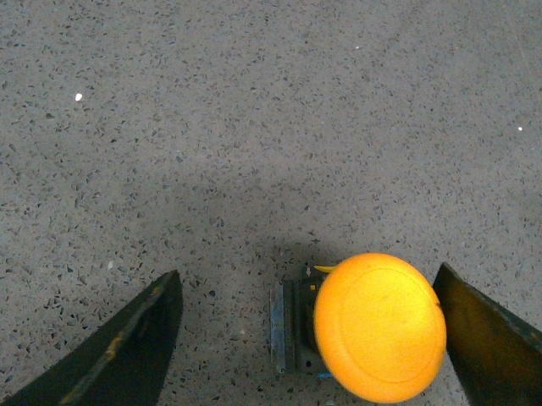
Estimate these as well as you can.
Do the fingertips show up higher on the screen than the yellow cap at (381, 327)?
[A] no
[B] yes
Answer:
[B] yes
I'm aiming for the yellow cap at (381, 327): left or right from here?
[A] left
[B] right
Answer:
[B] right
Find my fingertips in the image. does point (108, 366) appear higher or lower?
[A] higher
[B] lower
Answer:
[B] lower
